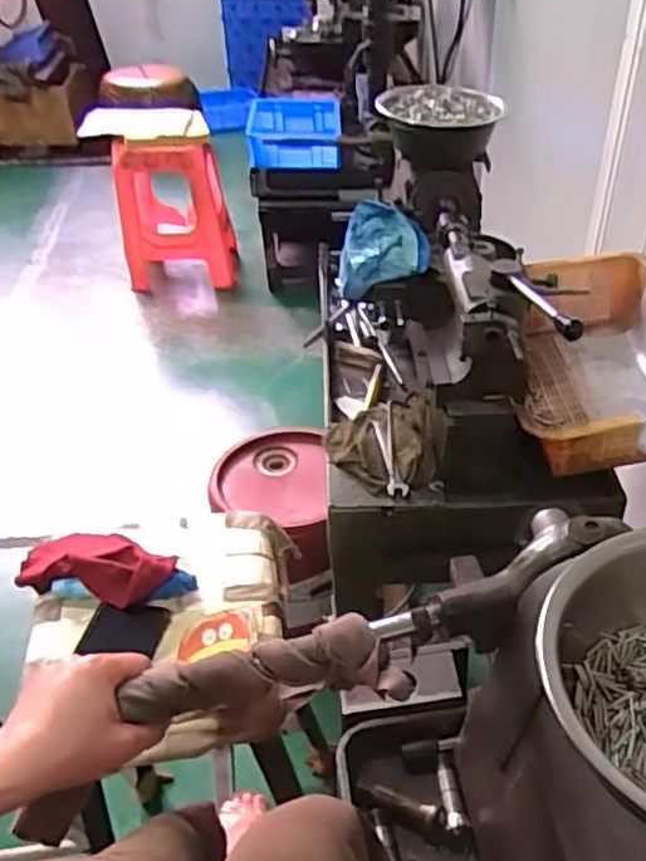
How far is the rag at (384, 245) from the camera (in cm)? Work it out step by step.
Edge pixels: (365, 199), (365, 299)
Actual size ≈ 13.2 cm
Size in the image = 299 - 199 = 100 px
Focal length ≈ 740 px
Distance = focal length × actual size / size in the image = 740 × 13.2 / 100 = 97.7 cm
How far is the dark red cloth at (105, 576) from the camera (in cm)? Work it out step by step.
Edge pixels: (25, 555), (170, 580)
Actual size ≈ 16.0 cm
Size in the image = √((170 - 25)² + (580 - 555)²) = 147 px
Distance = focal length × actual size / size in the image = 740 × 16.0 / 147 = 80.5 cm
